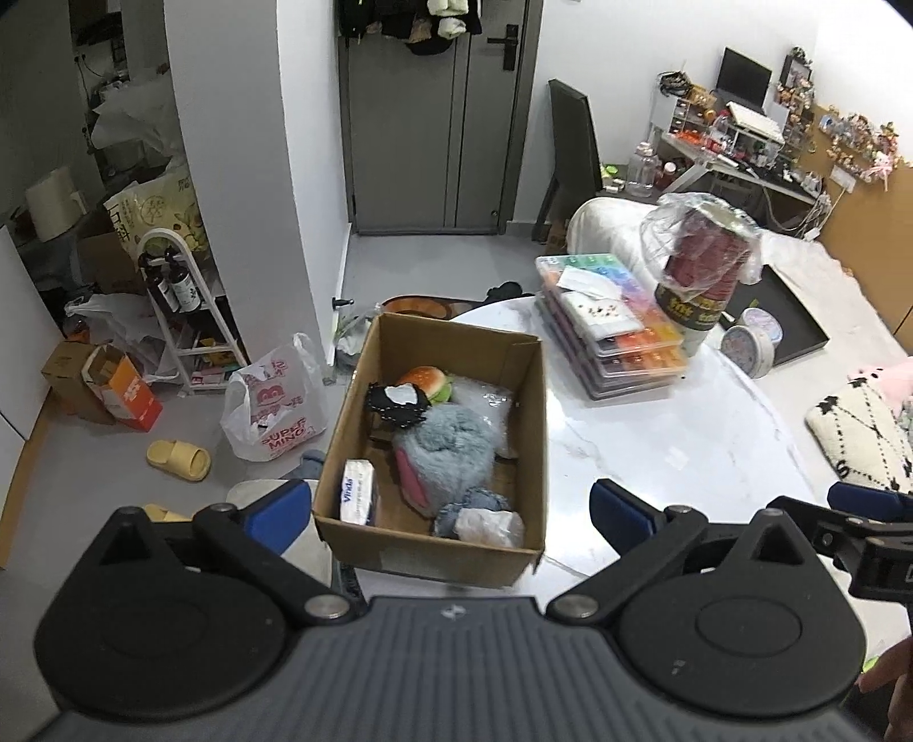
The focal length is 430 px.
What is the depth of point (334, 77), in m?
1.251
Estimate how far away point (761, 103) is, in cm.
137.8
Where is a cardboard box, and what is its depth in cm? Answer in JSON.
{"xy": [398, 544], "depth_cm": 26.7}
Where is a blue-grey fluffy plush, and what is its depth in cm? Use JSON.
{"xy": [448, 449], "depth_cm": 33.9}
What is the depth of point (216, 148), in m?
0.725
